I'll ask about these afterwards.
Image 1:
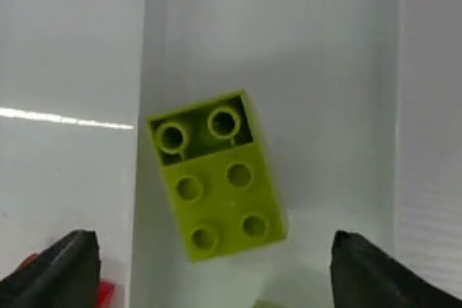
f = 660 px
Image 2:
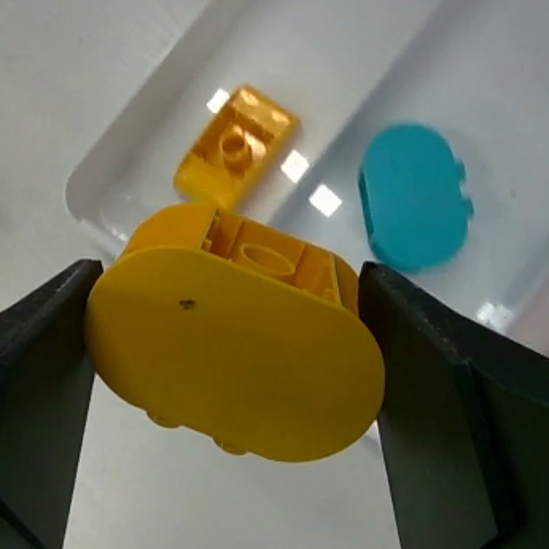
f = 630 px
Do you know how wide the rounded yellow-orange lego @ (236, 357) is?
About 5.9 cm.
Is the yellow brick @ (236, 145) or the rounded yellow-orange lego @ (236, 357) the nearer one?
The rounded yellow-orange lego.
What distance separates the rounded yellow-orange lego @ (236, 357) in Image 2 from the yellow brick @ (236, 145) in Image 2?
About 17.7 cm.
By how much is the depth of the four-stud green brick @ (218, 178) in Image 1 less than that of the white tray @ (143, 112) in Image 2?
8.7 cm.
